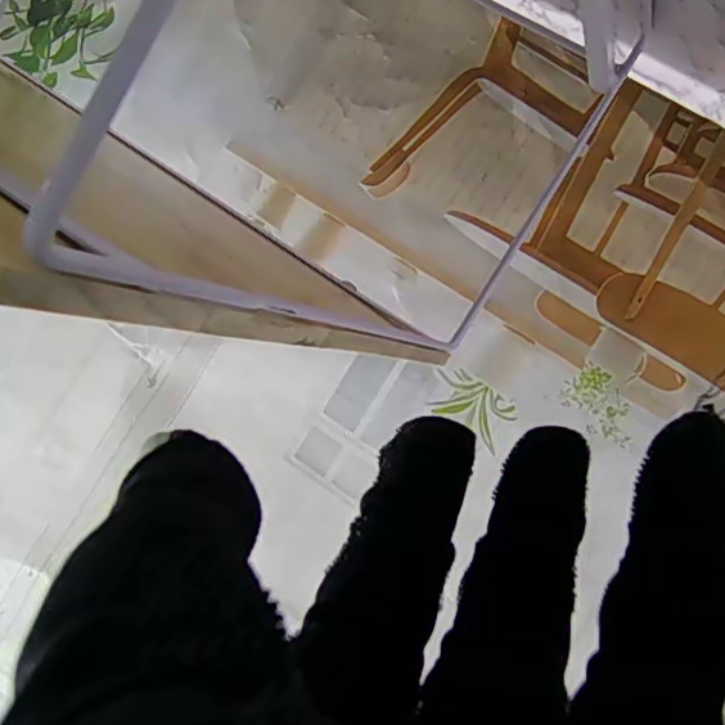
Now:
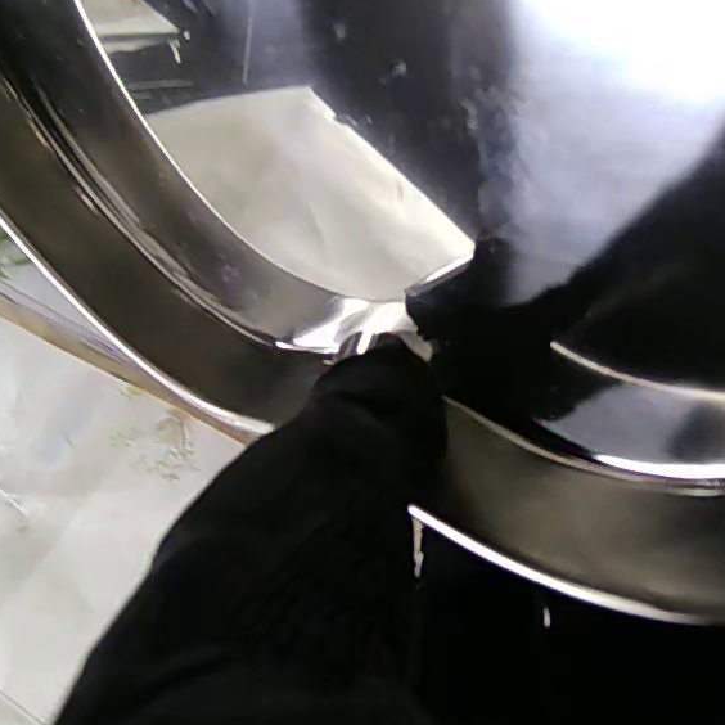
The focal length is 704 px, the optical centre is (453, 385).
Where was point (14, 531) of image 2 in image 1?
[143, 382]
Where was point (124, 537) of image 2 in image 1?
[259, 396]
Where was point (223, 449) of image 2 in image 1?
hidden
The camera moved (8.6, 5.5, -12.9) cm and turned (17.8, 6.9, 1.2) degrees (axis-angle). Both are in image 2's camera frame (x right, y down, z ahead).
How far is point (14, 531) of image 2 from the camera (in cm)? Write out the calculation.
Same point in image 1: (143, 382)
Lens distortion: small
Corrected for the turn = (143, 382) rotated by (-17.8, -6.9, -1.2) degrees = (18, 624)
Parallax in y = 624 - 531 = 93 px
Pixels from centre = 624 - 385 = 239 px
Depth = (focal length · move down - pixels from centre · move ahead) / parallax = (704 · 5.5 - 239 · (-12.9)) / 93 = (3872 - (-3083.1)) / 93 = 6955.1 / 93 = 74.8 cm
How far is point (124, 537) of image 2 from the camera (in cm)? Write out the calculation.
Same point in image 1: (259, 396)
Lens distortion: small
Corrected for the turn = (259, 396) rotated by (-17.8, -6.9, -1.2) degrees = (152, 635)
Parallax in y = 635 - 537 = 98 px
Pixels from centre = 635 - 385 = 250 px
Depth = (focal length · move down - pixels from centre · move ahead) / parallax = (704 · 5.5 - 250 · (-12.9)) / 98 = (3872 - (-3225)) / 98 = 7097 / 98 = 72.4 cm
